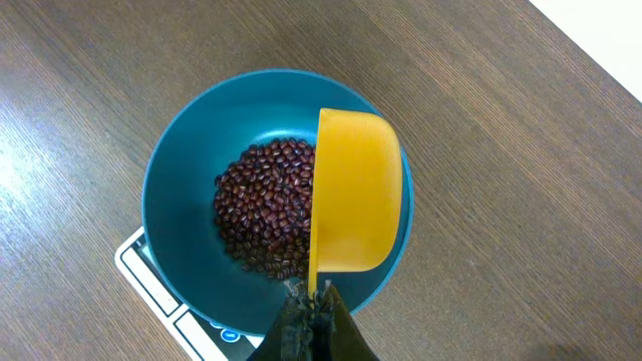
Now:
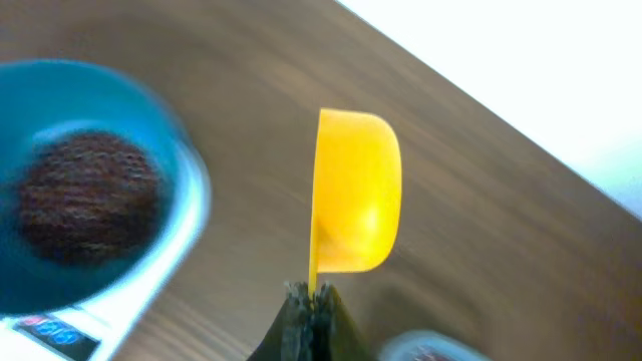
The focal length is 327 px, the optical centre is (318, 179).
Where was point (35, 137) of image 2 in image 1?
[247, 134]
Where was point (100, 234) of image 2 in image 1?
[285, 246]
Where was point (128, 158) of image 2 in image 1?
hidden
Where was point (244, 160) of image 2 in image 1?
[425, 196]
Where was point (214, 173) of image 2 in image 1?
hidden
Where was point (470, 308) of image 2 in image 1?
out of view
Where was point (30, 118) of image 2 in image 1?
[251, 117]
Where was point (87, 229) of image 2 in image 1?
[274, 237]
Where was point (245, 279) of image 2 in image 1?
[401, 326]
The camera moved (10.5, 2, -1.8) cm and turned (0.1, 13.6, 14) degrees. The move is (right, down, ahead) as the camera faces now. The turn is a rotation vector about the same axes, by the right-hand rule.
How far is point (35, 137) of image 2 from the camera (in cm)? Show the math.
In image 1: (247, 134)
Lens distortion: small
With the camera's turn undone = (247, 134) rotated by (-0.1, -13.6, -14) degrees = (150, 161)
Parallax in x = 150 - 35 = 115 px
Pixels from centre = 150 - 318 = -168 px
Depth = (focal length * move right - pixels from centre * move ahead) / parallax = (327 * 10.5 - (-168) * (-1.8)) / 115 = (3433.5 - 302.4) / 115 = 3131.1 / 115 = 27.2 cm
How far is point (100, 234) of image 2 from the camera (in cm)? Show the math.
In image 1: (285, 246)
Lens distortion: small
With the camera's turn undone = (285, 246) rotated by (-0.1, -13.6, -14) degrees = (223, 266)
Parallax in x = 223 - 100 = 123 px
Pixels from centre = 223 - 318 = -95 px
Depth = (focal length * move right - pixels from centre * move ahead) / parallax = (327 * 10.5 - (-95) * (-1.8)) / 123 = (3433.5 - 171) / 123 = 3262.5 / 123 = 26.5 cm
